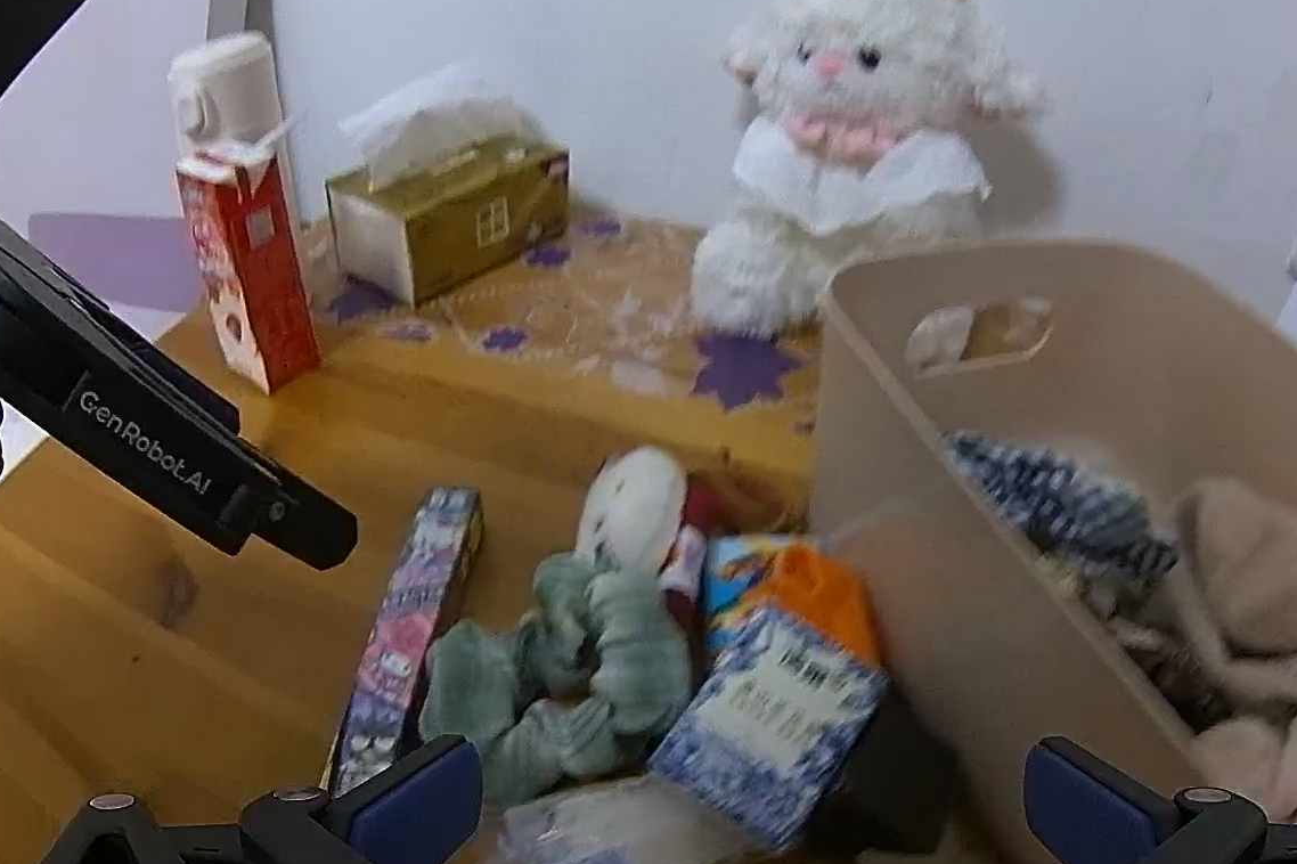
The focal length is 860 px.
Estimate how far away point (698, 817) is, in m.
0.24
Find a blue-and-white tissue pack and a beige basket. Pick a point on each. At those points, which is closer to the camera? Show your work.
Blue-and-white tissue pack: pixel (785, 701), depth ≈ 24.3 cm
Beige basket: pixel (1153, 372), depth ≈ 37.1 cm
Depths: 24.3 < 37.1
Closer: blue-and-white tissue pack
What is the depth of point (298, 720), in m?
0.27
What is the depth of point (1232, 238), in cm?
45.8
